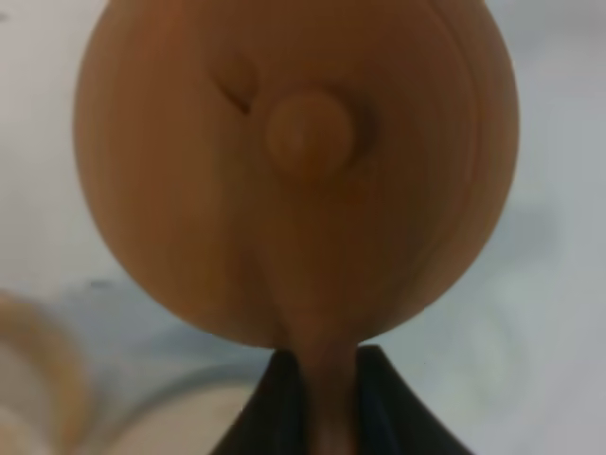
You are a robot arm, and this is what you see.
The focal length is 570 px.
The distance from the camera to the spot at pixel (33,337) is 0.16 meters.
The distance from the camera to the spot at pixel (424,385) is 0.24 meters.
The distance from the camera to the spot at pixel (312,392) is 0.10 meters.
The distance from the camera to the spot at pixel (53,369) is 0.16 meters.
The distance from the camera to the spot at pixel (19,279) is 0.16 meters.
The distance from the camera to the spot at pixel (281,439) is 0.08 meters.
